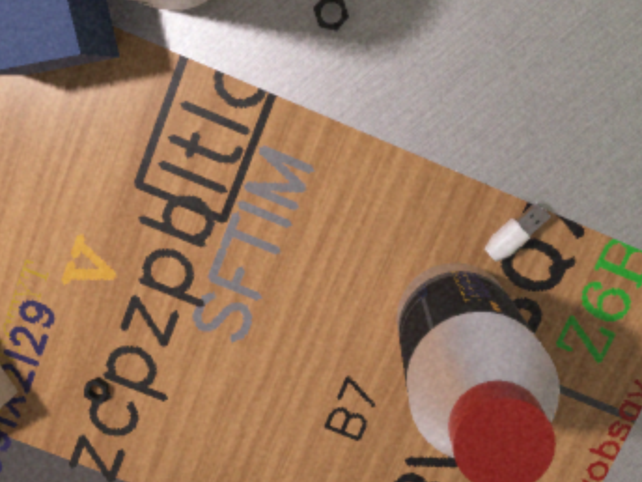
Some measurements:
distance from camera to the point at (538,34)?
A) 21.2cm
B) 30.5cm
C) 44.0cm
B
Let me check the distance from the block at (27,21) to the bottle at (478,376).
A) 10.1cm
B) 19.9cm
B
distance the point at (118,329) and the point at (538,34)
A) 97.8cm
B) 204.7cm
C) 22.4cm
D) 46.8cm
C
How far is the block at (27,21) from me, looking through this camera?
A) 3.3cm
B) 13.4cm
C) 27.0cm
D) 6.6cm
C
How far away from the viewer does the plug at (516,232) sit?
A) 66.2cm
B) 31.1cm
B
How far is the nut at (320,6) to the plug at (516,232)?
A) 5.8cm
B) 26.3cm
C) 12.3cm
C
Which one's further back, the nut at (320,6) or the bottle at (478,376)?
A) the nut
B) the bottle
A
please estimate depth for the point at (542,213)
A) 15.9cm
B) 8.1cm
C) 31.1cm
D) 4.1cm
C
